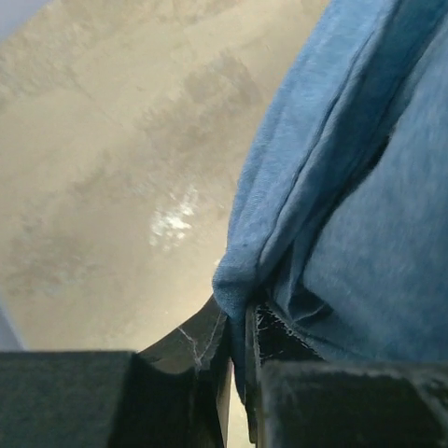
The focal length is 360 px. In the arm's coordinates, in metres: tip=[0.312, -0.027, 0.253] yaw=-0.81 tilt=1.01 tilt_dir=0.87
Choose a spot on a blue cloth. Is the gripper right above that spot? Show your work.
Blue cloth: at (399, 238)
Where the gripper would land: (289, 288)
Offset right in the image ≈ 0.060 m
Offset up in the image ≈ 0.018 m
Image right, in the arm's axes = (cos(yaw), sin(yaw)) = (cos(-0.81), sin(-0.81)) = (0.689, -0.724)
Image up, in the arm's axes = (-sin(yaw), cos(yaw)) = (0.724, 0.689)
Move = offset right * image right + offset up * image up = 0.060 * (0.689, -0.724) + 0.018 * (0.724, 0.689) = (0.054, -0.031) m
Target = tip + move = (0.312, -0.027) + (0.054, -0.031) = (0.366, -0.058) m
Distance to move = sqrt(0.054^2 + (-0.031)^2) = 0.062 m
Lined up (within 0.02 m)? 0.062 >= 0.02, so no
